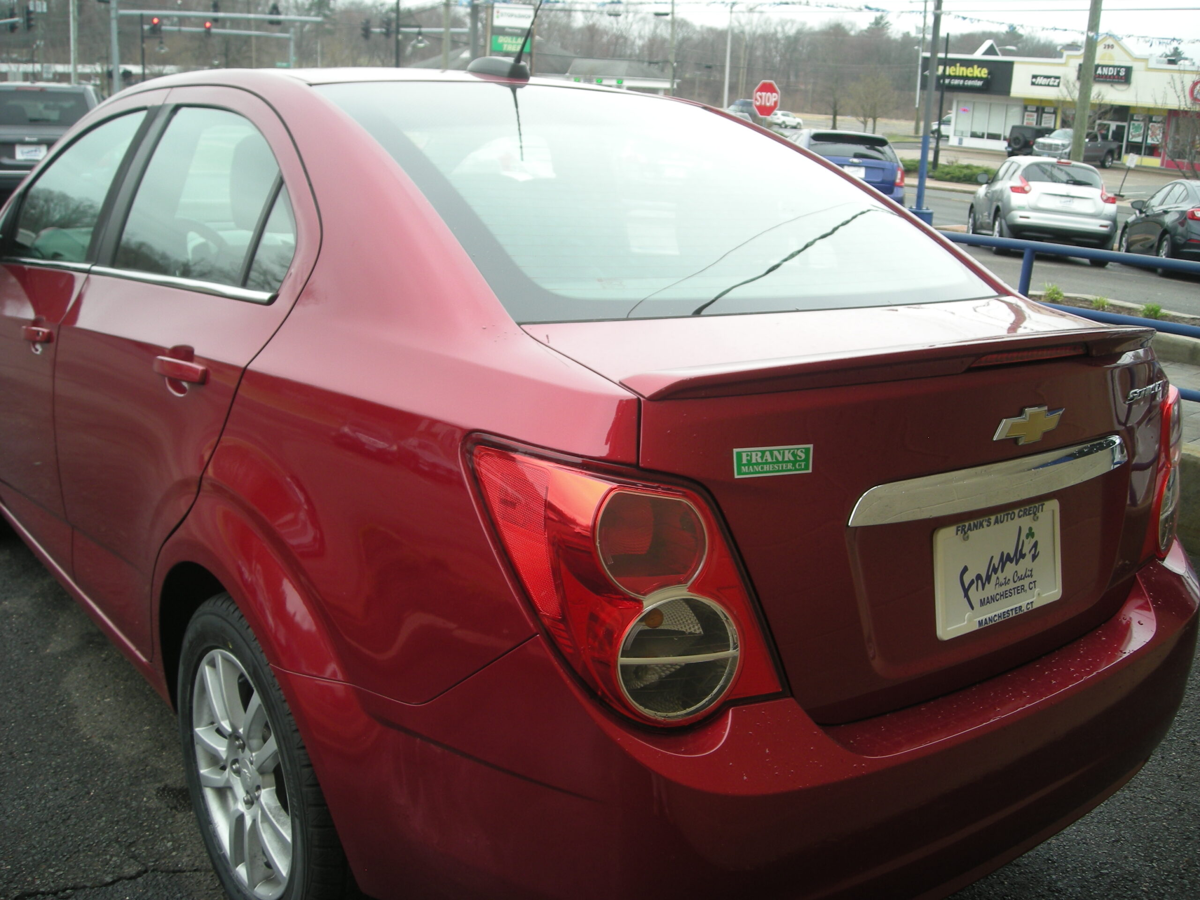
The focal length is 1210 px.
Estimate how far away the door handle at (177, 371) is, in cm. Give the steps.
Edge pixels: (153, 363), (207, 376)
Actual size ≈ 9.1 cm
Size in the image = √((207 − 153)² + (376 − 363)²) = 56 px
Distance from the camera = focal length × actual size / size in the image = 1210 × 9.1 / 56 = 196.6 cm
